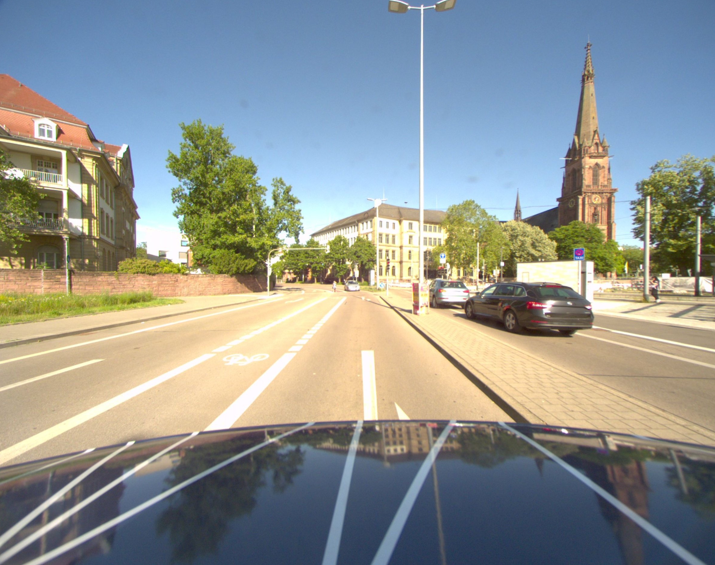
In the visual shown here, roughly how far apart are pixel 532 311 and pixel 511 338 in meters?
1.11

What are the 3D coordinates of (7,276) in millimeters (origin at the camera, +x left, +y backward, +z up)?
(23312, -18580, 387)

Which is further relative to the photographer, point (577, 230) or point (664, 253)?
point (577, 230)

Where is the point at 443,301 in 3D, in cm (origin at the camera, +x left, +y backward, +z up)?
(-436, -1380, -93)

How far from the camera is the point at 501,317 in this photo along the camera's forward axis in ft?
27.0

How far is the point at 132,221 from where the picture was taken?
5147 centimetres

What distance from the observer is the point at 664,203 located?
40.3m

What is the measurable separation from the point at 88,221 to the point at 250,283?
17537 millimetres

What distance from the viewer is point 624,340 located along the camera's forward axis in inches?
305

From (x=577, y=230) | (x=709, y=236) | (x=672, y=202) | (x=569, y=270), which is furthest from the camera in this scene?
(x=577, y=230)

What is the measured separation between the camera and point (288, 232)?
120ft

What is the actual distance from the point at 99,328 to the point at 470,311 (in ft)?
46.0

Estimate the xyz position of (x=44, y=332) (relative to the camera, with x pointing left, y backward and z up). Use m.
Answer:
(10.52, -9.36, -1.68)

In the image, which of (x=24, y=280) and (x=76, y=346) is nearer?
(x=76, y=346)

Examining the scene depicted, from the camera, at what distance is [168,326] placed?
11.2 metres

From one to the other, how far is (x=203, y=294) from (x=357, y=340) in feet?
84.8

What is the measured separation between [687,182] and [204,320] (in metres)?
68.2

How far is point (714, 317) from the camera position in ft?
39.3

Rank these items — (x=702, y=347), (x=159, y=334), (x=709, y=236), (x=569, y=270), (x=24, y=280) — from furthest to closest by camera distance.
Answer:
(x=709, y=236) > (x=24, y=280) > (x=569, y=270) > (x=159, y=334) > (x=702, y=347)

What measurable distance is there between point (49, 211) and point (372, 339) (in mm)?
39320

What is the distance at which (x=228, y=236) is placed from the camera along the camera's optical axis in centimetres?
3138

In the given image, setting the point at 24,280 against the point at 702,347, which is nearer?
the point at 702,347

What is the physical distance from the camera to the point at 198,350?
22.9ft
